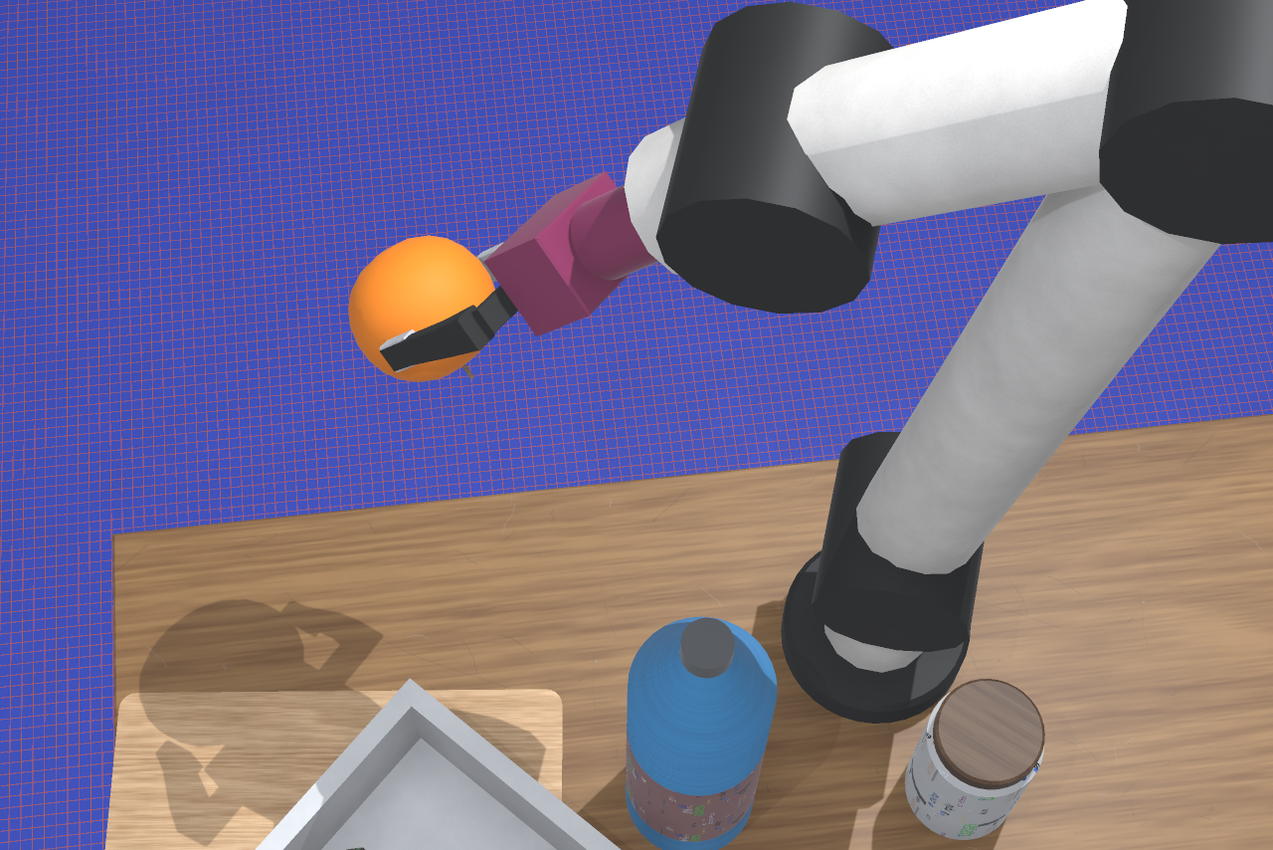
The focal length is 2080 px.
The difference in camera distance, the surface at (x=284, y=294) minus the surface at (x=1031, y=474), is one hundred twenty-one centimetres.
From the camera's viewpoint, the farther of the surface at (x=1236, y=619) and the bottle seen at (x=696, y=733) is the surface at (x=1236, y=619).
Going straight from the bottle seen at (x=696, y=733) to the jar seen at (x=975, y=758) covers twenty-one centimetres.
Looking at the jar seen at (x=975, y=758) and the surface at (x=6, y=200), what sits nearer the lens is the jar seen at (x=975, y=758).
The segment joining the surface at (x=97, y=394) and the surface at (x=284, y=294) has a length of twenty-three centimetres.
The camera is separated from the surface at (x=97, y=394) by two hundred twenty-nine centimetres.
The surface at (x=31, y=826) sits two hundred eight centimetres from the camera.
